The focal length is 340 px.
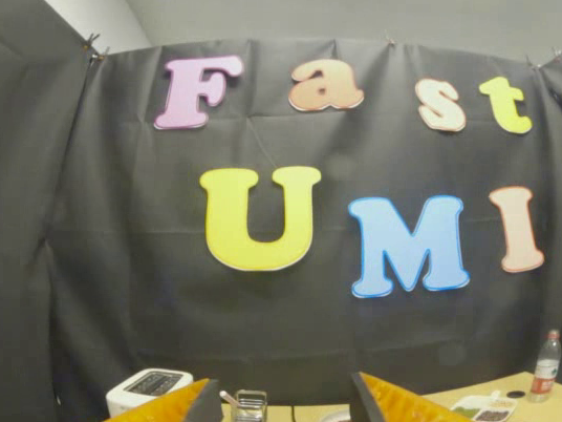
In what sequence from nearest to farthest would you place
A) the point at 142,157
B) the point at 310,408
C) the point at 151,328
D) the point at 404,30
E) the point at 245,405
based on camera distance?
the point at 245,405
the point at 310,408
the point at 151,328
the point at 142,157
the point at 404,30

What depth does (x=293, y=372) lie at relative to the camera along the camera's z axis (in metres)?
0.867

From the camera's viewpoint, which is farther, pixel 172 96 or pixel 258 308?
pixel 172 96

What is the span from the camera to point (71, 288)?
89.1 centimetres

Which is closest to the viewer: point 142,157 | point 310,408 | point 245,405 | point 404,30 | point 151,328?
point 245,405

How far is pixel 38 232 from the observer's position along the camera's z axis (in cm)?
85.3

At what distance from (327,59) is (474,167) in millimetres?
684

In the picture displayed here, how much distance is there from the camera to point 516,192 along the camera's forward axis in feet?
3.087

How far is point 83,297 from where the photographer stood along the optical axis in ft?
2.924

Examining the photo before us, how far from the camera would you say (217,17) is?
2220mm

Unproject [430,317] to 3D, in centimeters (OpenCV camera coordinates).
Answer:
(44.7, 36.3, 88.8)

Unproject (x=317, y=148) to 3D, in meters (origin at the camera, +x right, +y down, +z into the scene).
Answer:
(0.110, -0.218, 1.006)

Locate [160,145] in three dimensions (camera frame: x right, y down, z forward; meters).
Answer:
(-0.389, -0.241, 1.017)

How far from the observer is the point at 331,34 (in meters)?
2.367

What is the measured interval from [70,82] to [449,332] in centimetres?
169.2

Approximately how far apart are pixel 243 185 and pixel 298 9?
6.719 feet

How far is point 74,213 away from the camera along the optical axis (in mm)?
956

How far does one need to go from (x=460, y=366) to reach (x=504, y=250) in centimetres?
45.4

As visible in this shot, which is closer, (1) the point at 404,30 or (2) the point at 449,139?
(2) the point at 449,139

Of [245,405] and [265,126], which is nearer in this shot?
[245,405]

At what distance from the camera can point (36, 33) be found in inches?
32.83

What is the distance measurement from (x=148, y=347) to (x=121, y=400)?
1.396ft

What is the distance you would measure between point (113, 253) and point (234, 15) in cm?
228.8
